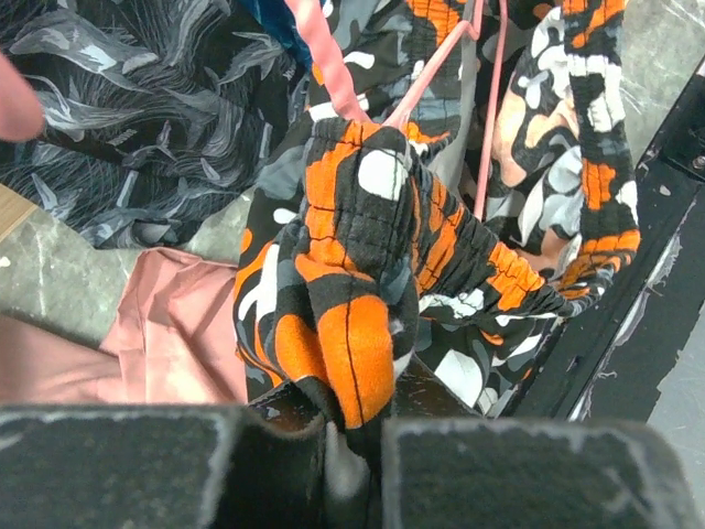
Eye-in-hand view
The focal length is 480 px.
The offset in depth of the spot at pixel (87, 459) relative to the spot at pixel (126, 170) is -0.438 metres.
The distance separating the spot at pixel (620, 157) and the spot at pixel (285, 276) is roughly 0.166 metres.
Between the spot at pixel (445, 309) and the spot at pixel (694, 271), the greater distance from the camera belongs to the spot at pixel (694, 271).
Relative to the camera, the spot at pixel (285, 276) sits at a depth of 0.102 metres.
